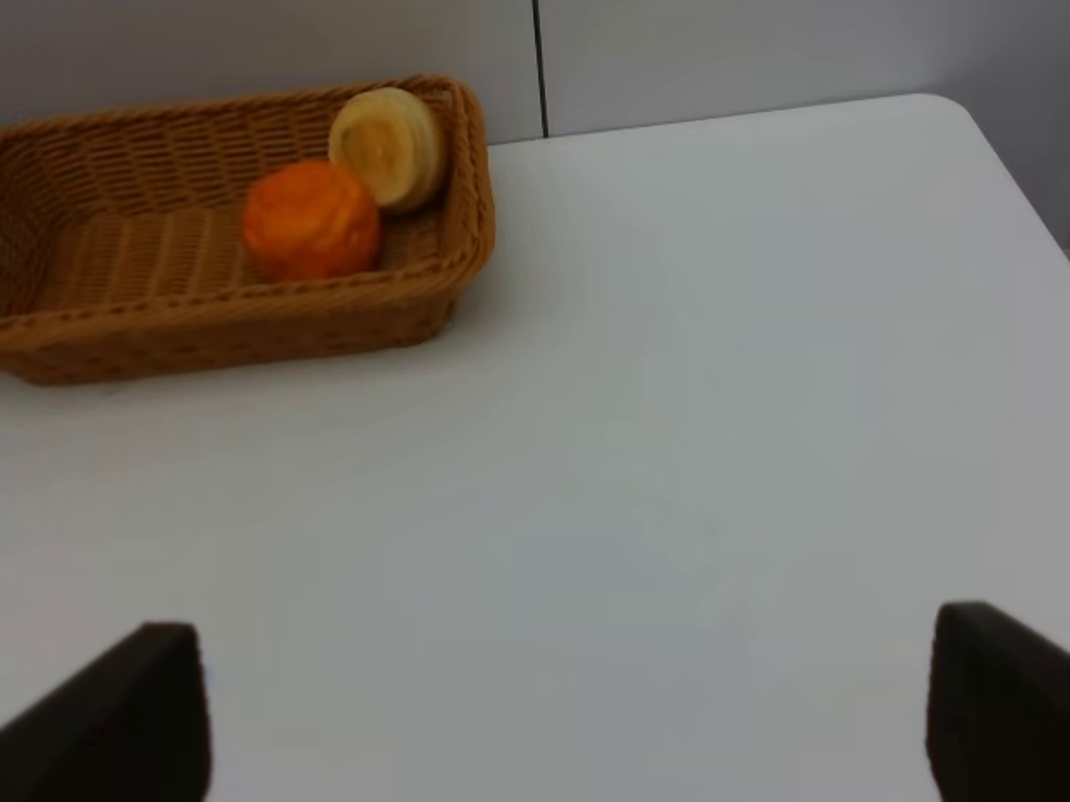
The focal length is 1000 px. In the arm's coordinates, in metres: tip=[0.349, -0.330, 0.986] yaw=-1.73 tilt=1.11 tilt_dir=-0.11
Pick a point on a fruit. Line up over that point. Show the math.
Fruit: at (310, 221)
Going straight down, the gripper lands: below the picture
Error right in the picture ≈ -0.139 m
Error up in the picture ≈ 0.365 m
Picture right, in the arm's axes = (cos(yaw), sin(yaw)) = (cos(-1.73), sin(-1.73)) = (-0.159, -0.987)
Picture up, in the arm's axes = (-sin(yaw), cos(yaw)) = (0.987, -0.159)
Move = error right * picture right + error up * picture up = -0.139 * (-0.159, -0.987) + 0.365 * (0.987, -0.159) = (0.382, 0.079) m
Target = tip + move = (0.349, -0.330) + (0.382, 0.079) = (0.731, -0.251) m
Distance to move = sqrt(0.382^2 + 0.079^2) = 0.390 m
Lined up before the move (within 0.02 m)? 0.390 >= 0.02, so no
